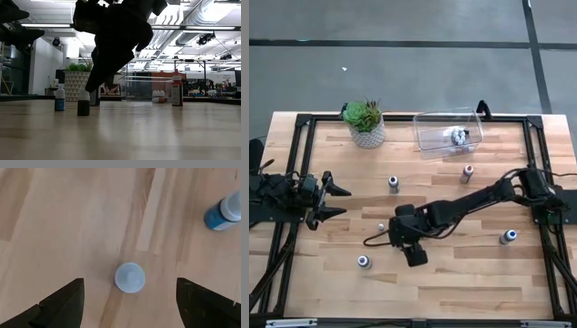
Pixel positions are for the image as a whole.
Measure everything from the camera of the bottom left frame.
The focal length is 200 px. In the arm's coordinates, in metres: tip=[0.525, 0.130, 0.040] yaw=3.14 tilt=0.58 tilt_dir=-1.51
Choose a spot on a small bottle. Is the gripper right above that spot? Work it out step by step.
Small bottle: pixel (129, 277)
Spot straight below the gripper: (130, 286)
Gap right in the image ≈ -0.001 m
Gap up in the image ≈ 0.005 m
Image right, in the arm's axes = (cos(yaw), sin(yaw)) = (cos(3.14), sin(3.14)) = (-1.000, 0.002)
Image up, in the arm's axes = (-sin(yaw), cos(yaw)) = (-0.002, -1.000)
Move = gap right · image right + gap up · image up = -0.001 · (-1.000, 0.002) + 0.005 · (-0.002, -1.000) = (0.001, -0.005) m
Target = tip + move = (0.525, 0.130) + (0.001, -0.005) = (0.526, 0.125) m
Distance to move = √(0.001² + (-0.005)²) = 0.005 m
Lined up (within 0.02 m)? 0.005 < 0.02, so yes
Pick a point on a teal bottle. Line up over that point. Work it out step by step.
Teal bottle: pixel (233, 207)
Spot straight below the gripper: (130, 286)
Gap right in the image ≈ 0.063 m
Gap up in the image ≈ 0.047 m
Image right, in the arm's axes = (cos(yaw), sin(yaw)) = (cos(3.14), sin(3.14)) = (-1.000, 0.002)
Image up, in the arm's axes = (-sin(yaw), cos(yaw)) = (-0.002, -1.000)
Move = gap right · image right + gap up · image up = 0.063 · (-1.000, 0.002) + 0.047 · (-0.002, -1.000) = (-0.063, -0.047) m
Target = tip + move = (0.525, 0.130) + (-0.063, -0.047) = (0.462, 0.083) m
Distance to move = √((-0.063)² + (-0.047)²) = 0.079 m
Lined up to begin with (within 0.02 m)? 0.079 ≥ 0.02, so no
